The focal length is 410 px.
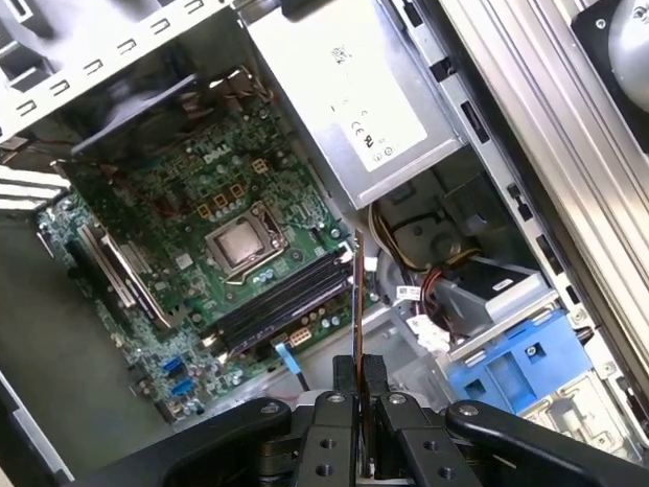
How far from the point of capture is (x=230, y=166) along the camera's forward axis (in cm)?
39.0

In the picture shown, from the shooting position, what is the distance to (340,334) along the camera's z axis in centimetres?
41.6

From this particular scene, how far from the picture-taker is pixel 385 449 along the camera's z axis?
105 mm

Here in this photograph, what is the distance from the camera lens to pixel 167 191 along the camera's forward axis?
0.391 metres

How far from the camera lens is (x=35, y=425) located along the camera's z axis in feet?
0.816

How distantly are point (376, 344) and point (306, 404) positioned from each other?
31.2 centimetres

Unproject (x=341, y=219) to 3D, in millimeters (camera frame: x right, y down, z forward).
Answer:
(16, -23, 404)

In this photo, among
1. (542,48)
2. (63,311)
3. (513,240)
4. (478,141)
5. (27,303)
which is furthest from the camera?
(542,48)

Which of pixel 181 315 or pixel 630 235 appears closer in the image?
pixel 181 315

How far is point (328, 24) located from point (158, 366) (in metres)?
0.337

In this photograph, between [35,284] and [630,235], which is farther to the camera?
[630,235]

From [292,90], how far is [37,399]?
0.271 meters

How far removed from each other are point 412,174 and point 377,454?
178 mm

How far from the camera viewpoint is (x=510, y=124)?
0.242 metres

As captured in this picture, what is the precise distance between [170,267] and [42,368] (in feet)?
0.418

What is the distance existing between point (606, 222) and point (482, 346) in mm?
261

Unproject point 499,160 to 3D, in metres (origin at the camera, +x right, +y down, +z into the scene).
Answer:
(0.104, -0.049, 0.245)

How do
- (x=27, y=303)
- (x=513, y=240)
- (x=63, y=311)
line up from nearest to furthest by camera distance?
1. (x=513, y=240)
2. (x=27, y=303)
3. (x=63, y=311)

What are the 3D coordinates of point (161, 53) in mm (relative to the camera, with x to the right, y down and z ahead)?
(-95, -111, 240)

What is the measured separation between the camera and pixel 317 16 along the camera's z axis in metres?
0.246

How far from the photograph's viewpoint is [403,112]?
0.251 meters

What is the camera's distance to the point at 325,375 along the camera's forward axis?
421 mm

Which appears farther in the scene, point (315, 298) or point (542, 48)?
point (542, 48)
